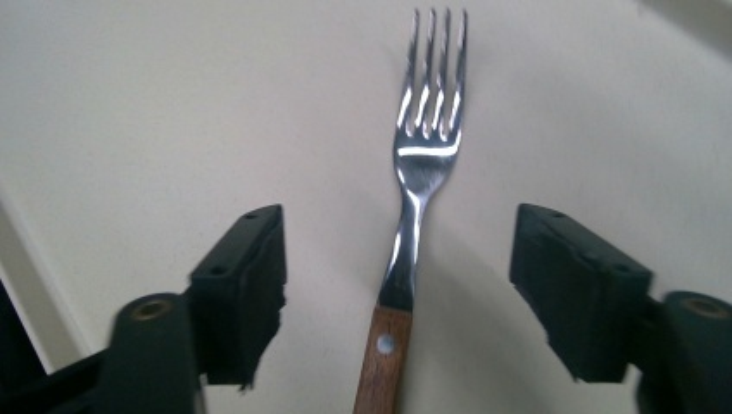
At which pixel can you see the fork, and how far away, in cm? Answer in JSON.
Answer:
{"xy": [413, 233], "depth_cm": 13.7}

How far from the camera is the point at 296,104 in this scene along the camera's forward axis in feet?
0.519

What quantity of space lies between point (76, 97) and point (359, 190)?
157 millimetres

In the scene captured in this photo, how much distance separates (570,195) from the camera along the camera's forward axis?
128mm

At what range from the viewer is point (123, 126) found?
0.178m

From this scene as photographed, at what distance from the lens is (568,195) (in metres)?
0.128

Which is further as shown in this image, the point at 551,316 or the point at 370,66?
the point at 370,66

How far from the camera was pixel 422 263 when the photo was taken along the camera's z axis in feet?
0.445

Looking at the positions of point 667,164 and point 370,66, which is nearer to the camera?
point 667,164

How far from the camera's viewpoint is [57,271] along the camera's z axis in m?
0.172

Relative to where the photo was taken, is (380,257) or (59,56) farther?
(59,56)

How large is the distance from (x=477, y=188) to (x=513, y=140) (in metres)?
0.022

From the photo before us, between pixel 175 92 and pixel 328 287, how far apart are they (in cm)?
11.7

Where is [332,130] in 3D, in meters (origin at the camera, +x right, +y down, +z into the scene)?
(-0.013, -0.032, 0.153)

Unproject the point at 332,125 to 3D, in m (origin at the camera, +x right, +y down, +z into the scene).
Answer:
(-0.013, -0.034, 0.153)

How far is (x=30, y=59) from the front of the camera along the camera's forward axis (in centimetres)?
19.9

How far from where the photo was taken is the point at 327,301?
0.464ft

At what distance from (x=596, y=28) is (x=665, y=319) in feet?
0.383
